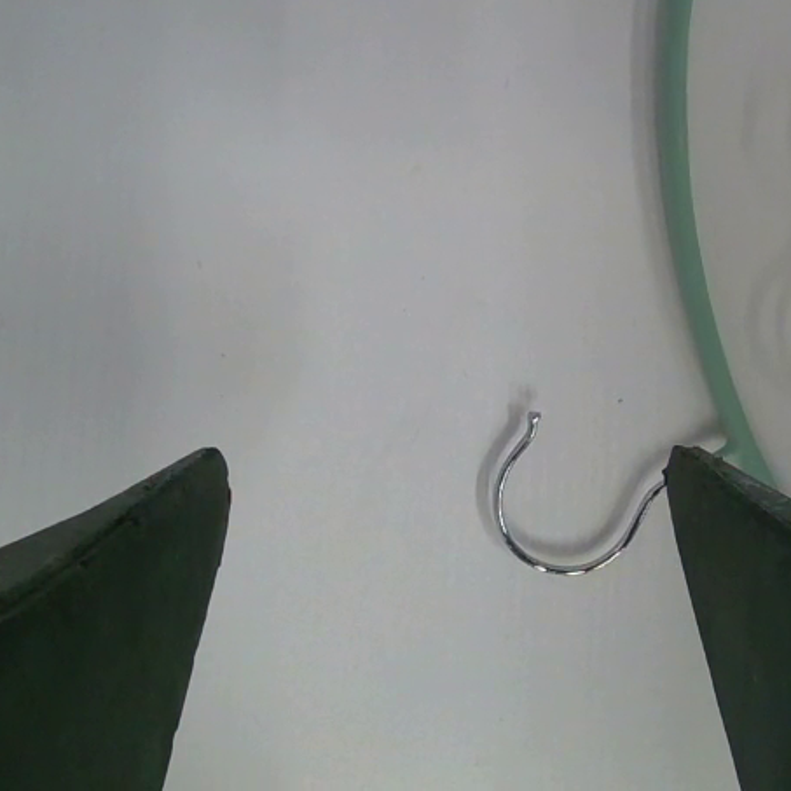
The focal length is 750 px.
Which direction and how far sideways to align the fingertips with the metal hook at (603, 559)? right 5.1 cm
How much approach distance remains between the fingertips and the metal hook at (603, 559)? 3.0 cm
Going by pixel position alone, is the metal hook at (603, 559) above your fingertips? no
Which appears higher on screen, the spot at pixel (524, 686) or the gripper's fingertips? the gripper's fingertips
